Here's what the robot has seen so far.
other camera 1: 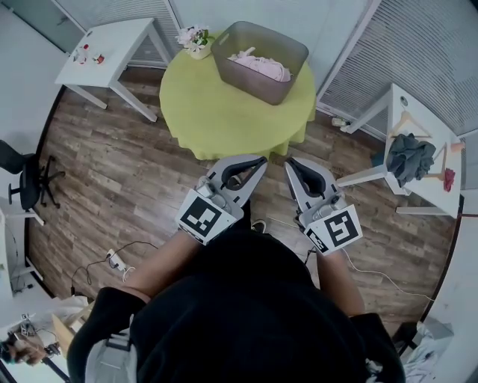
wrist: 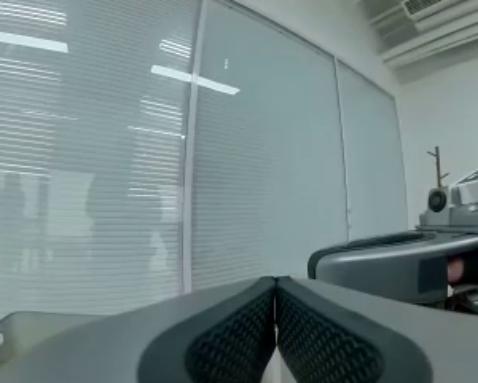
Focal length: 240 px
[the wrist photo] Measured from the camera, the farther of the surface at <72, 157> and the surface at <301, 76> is the surface at <301, 76>.
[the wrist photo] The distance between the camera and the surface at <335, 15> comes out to 1617 mm.
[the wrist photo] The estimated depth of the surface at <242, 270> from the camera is 1082 mm.
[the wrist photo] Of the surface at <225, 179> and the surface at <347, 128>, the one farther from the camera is the surface at <347, 128>.
